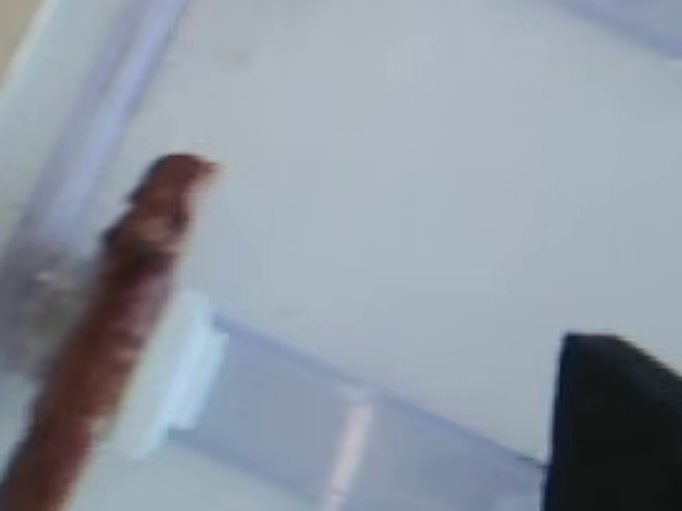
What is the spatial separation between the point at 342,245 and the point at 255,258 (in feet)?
0.077

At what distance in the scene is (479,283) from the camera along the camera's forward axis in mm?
343

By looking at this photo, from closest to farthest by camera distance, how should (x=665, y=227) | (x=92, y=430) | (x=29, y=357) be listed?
1. (x=92, y=430)
2. (x=29, y=357)
3. (x=665, y=227)

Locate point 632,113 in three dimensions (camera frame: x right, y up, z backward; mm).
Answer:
(79, 39, -352)

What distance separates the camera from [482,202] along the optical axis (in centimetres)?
34.4

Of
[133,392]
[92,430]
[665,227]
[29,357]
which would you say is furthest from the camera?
[665,227]

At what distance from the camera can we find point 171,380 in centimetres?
29.0

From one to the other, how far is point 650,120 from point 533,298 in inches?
2.32

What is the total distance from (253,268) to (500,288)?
0.066m

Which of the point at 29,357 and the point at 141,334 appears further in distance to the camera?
the point at 29,357

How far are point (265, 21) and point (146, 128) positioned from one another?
1.74 inches

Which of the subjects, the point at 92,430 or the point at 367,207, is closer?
the point at 92,430

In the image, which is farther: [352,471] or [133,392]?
[352,471]

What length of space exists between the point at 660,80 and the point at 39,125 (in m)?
0.170

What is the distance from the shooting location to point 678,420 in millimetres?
104

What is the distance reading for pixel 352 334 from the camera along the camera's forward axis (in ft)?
1.104

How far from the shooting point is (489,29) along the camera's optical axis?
346 mm

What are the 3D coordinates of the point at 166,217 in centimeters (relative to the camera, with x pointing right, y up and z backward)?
(-3.5, 0.7, -24.5)

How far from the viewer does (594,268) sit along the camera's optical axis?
348mm

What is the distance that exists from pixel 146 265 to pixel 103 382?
2.4cm

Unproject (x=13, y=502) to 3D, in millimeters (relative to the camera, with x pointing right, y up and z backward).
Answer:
(-64, -49, -244)

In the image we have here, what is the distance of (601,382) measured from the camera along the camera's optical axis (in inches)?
4.43

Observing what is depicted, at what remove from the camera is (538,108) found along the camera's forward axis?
0.347 meters
